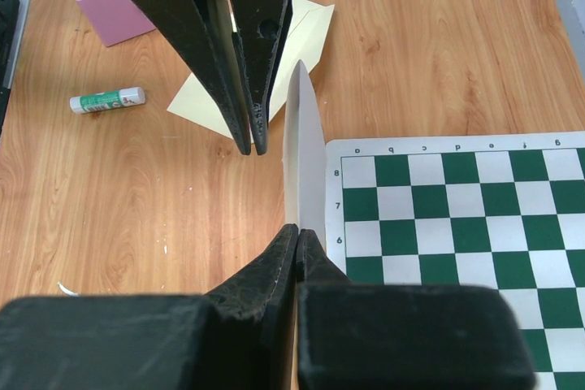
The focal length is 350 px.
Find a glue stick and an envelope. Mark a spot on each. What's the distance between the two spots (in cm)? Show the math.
Glue stick: at (106, 101), depth ≈ 41.0 cm
Envelope: at (192, 105), depth ≈ 42.2 cm
Offset in the image plane ≈ 9.9 cm
Depth offset = 42.2 - 41.0 = 1.2 cm
Straight-line distance = √(offset in the image plane² + depth offset²) = √(9.9² + 1.2²) = 10.0 cm
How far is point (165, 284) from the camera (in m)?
0.358
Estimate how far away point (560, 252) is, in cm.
34.9
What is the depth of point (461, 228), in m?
0.361
